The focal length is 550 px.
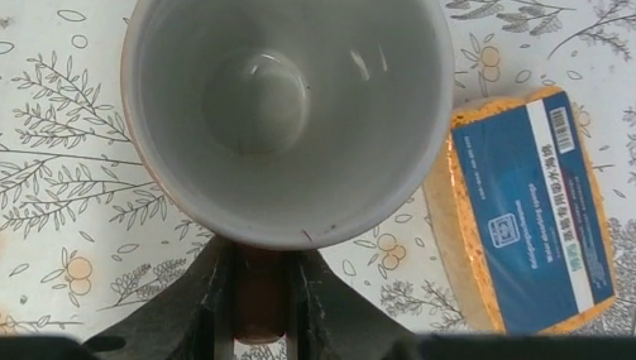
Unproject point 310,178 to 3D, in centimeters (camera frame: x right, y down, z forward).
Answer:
(-0.2, 0.0, 13.6)

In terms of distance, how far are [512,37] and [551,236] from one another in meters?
0.103

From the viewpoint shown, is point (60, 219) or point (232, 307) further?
point (60, 219)

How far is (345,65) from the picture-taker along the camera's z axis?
139 millimetres

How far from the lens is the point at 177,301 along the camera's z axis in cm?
9.1

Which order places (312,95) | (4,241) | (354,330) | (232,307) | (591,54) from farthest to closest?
(591,54), (4,241), (312,95), (232,307), (354,330)

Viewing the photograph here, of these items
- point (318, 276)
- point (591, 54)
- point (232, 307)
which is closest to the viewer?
point (318, 276)

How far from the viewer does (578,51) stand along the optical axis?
299mm

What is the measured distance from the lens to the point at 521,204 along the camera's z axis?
251 mm

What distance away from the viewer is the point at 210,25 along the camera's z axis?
0.127 meters

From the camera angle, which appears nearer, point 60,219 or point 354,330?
point 354,330

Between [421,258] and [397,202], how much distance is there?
6.38 inches

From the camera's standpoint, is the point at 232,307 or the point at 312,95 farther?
the point at 312,95

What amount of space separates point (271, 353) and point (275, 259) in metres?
0.137

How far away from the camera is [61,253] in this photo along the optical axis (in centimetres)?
22.2

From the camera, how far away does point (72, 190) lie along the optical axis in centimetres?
22.3

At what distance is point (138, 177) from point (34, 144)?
45 millimetres

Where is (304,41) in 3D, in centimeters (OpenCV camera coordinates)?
(-0.4, -3.6, 14.2)

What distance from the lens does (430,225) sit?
27.6 cm

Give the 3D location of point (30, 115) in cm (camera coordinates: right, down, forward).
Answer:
(-12.0, -2.7, 21.6)

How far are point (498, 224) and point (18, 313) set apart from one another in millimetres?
210

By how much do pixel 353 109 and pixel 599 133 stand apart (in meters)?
0.217

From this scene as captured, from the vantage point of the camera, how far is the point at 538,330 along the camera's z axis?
257 millimetres
